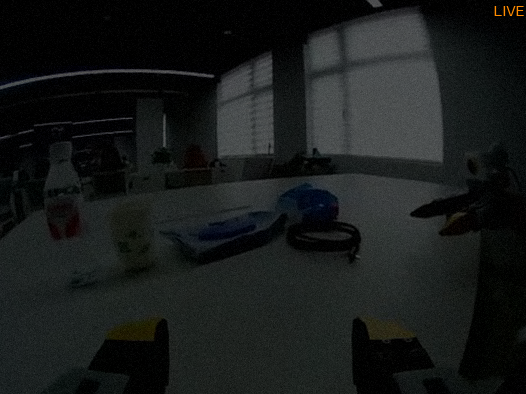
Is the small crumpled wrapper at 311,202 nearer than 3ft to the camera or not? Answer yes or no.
yes
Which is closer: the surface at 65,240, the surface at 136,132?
the surface at 65,240
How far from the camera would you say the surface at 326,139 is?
about 9.5ft
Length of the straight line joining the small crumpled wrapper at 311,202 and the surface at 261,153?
about 11.5ft
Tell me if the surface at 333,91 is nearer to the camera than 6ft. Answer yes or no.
no
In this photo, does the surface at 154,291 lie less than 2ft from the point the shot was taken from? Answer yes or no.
yes
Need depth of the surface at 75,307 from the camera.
about 0.6ft
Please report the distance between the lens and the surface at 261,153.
about 12.8ft
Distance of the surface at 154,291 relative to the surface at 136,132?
about 18.1ft
